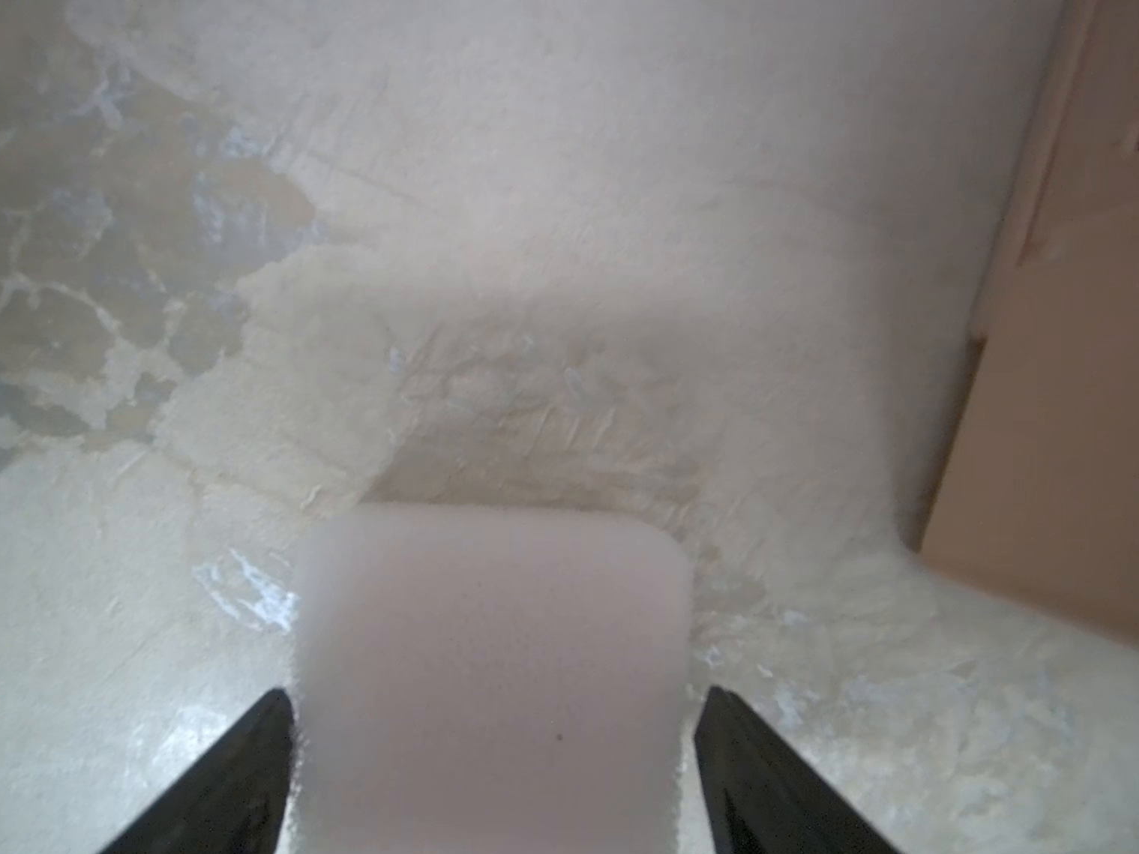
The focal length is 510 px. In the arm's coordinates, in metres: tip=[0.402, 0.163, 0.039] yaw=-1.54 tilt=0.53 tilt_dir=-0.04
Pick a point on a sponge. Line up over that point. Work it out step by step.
Sponge: at (491, 650)
Spot straight below the gripper: (503, 733)
Error right in the image ≈ -0.003 m
Error up in the image ≈ 0.016 m
Image right, in the arm's axes = (cos(yaw), sin(yaw)) = (cos(-1.54), sin(-1.54)) = (0.031, -1.000)
Image up, in the arm's axes = (-sin(yaw), cos(yaw)) = (1.000, 0.031)
Move = error right × image right + error up × image up = -0.003 × (0.031, -1.000) + 0.016 × (1.000, 0.031) = (0.016, 0.003) m
Goal = tip + move = (0.402, 0.163) + (0.016, 0.003) = (0.418, 0.166) m
Distance to move = √(0.016² + 0.003²) = 0.016 m
Lined up before the move (within 0.02 m)? 0.016 < 0.02, so yes
